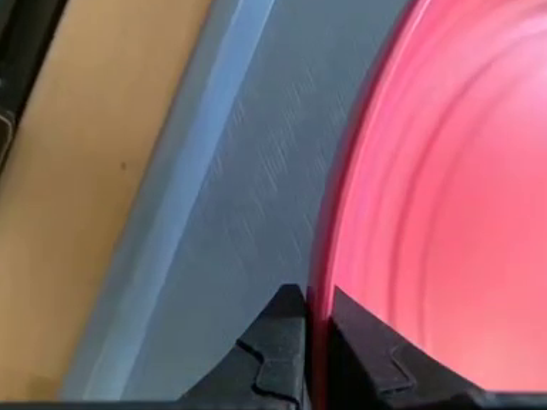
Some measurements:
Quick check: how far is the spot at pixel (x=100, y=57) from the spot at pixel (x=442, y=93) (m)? 0.124 meters
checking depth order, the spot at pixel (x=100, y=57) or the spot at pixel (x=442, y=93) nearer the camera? The spot at pixel (x=442, y=93)
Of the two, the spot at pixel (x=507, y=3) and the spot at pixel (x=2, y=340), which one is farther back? The spot at pixel (x=2, y=340)
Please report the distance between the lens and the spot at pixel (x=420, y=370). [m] 0.065 meters
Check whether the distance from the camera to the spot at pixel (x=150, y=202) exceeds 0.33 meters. Nope
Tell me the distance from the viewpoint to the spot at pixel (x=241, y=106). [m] 0.190 meters
